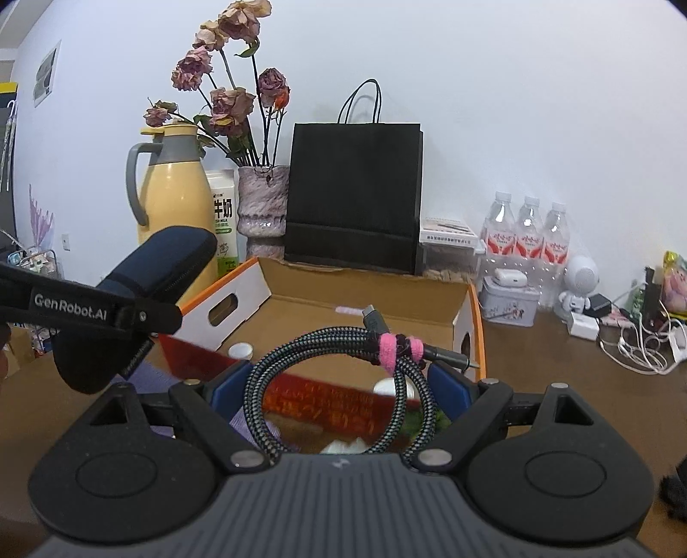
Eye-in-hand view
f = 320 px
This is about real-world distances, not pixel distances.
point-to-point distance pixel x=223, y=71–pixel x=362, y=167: 19 inches
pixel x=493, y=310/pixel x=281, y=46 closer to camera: pixel x=493, y=310
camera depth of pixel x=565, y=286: 22 inches
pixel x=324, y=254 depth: 24 inches
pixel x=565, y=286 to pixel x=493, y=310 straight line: 8 inches
